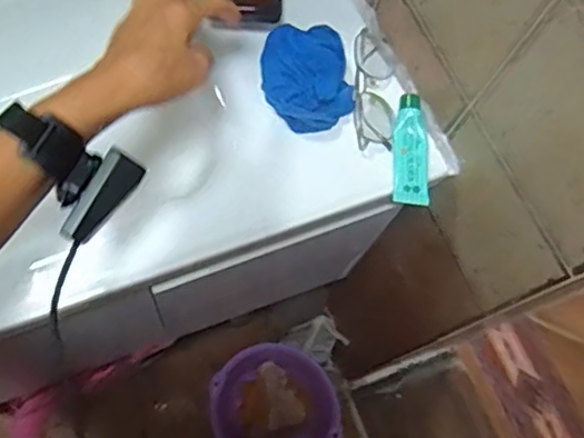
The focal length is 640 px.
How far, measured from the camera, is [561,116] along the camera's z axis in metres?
0.49

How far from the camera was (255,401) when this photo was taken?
1.28 meters

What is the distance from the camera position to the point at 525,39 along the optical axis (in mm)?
490

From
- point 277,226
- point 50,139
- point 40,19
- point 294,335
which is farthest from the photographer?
point 294,335

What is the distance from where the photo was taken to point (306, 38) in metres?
0.61

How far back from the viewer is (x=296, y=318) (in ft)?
4.15

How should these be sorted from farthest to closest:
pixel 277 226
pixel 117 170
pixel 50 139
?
1. pixel 277 226
2. pixel 117 170
3. pixel 50 139

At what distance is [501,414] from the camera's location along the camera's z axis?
134.8 cm

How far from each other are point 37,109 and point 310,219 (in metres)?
0.28

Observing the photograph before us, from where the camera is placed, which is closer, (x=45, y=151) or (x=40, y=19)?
(x=45, y=151)

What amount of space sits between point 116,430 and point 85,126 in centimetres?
97.3

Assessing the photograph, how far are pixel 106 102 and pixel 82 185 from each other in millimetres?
59

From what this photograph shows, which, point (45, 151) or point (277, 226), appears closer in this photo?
point (45, 151)

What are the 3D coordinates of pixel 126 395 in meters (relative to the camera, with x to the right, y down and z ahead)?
(-0.330, 0.341, 1.270)

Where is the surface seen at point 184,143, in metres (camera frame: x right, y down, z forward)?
(-0.118, -0.082, 0.676)

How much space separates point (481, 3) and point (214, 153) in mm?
290

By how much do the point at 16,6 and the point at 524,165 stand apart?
557 millimetres

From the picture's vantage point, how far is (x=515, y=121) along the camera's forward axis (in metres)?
0.54

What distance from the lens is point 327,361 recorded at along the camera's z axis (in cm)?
132.9

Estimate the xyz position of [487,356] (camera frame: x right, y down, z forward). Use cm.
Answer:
(38.5, 26.8, 139.6)

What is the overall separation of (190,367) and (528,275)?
854mm

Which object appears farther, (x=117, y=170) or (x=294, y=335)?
(x=294, y=335)

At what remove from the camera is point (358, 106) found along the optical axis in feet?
2.13
